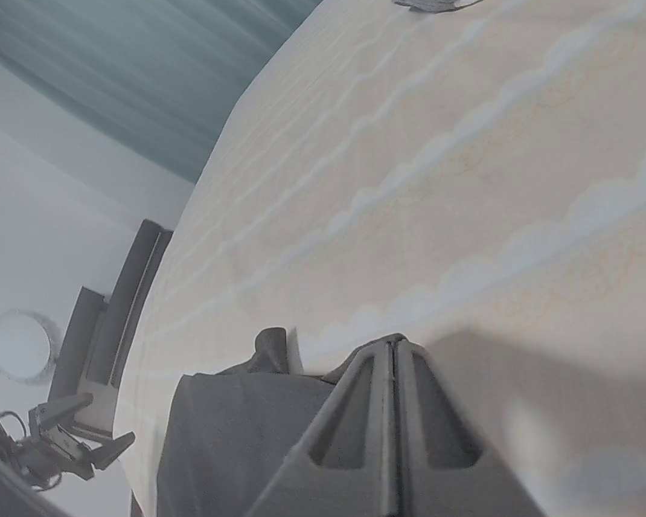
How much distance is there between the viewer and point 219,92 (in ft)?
5.63

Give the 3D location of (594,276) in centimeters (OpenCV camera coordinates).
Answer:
(8.1, 1.0, 7.4)

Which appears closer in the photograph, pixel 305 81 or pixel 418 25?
pixel 418 25

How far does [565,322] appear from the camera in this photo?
0.261ft

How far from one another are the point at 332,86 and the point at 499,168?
276 millimetres

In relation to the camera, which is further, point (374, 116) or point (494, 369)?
point (374, 116)

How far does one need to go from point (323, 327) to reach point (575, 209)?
0.14m

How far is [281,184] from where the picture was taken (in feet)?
1.08

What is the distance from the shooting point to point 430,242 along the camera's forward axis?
0.14 metres

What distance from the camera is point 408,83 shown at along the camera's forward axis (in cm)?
19.5

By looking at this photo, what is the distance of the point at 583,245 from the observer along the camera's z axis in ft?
0.26

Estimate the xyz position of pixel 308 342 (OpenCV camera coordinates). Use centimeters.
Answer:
(-0.9, 5.0, 18.9)

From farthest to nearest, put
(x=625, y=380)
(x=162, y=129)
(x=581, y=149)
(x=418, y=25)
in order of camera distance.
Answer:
(x=162, y=129), (x=418, y=25), (x=581, y=149), (x=625, y=380)

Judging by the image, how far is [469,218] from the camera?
0.398 ft

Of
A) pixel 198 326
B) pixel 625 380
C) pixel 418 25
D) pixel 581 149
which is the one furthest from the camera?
pixel 198 326

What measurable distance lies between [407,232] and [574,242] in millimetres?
80

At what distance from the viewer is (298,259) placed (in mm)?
233

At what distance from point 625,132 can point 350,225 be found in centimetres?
15.2

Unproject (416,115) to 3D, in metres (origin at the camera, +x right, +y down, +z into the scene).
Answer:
(0.057, -0.088, 0.175)

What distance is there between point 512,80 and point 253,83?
4.515ft

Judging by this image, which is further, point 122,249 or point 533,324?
point 122,249

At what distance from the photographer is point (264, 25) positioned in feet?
4.25

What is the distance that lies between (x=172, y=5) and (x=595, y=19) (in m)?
1.88
